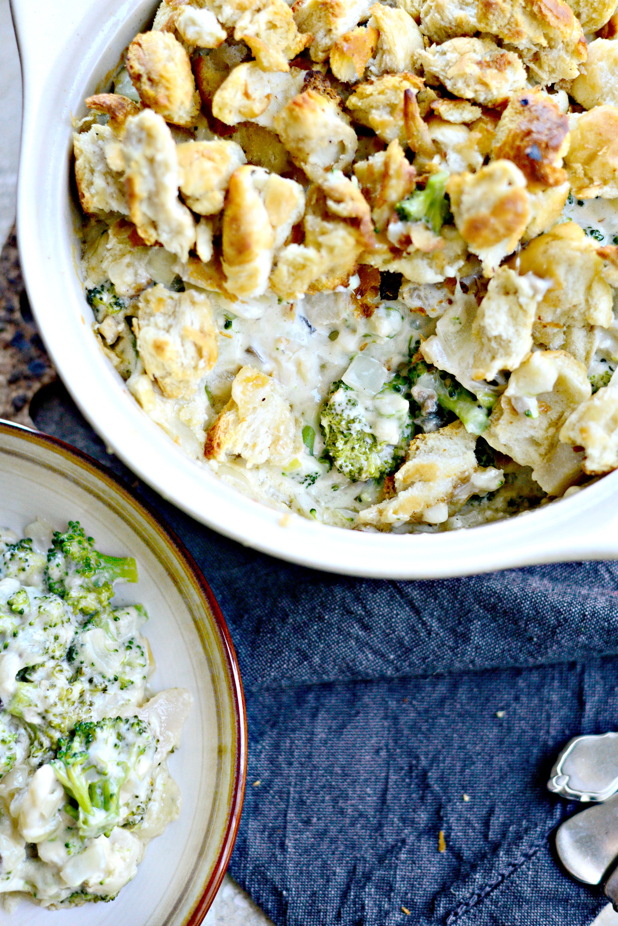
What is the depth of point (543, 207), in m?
0.455
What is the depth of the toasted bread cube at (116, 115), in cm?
47.5
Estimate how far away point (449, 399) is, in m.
0.453
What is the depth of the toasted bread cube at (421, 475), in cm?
45.5
